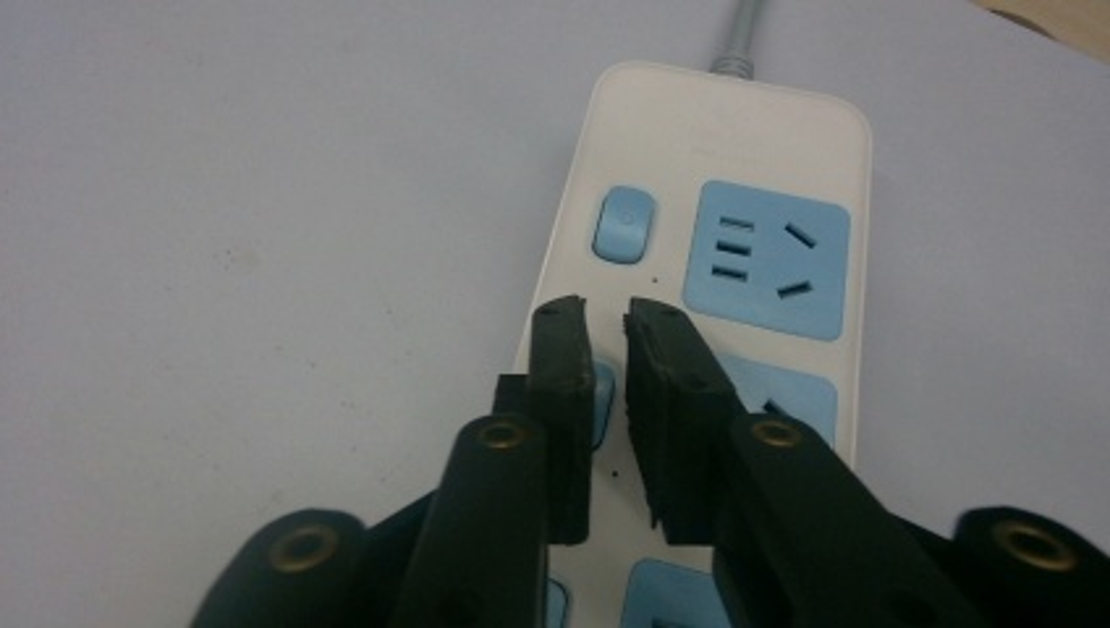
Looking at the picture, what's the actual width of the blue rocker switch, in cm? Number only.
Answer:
1.0
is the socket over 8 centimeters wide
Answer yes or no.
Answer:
no
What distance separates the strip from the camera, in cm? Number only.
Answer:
13.3
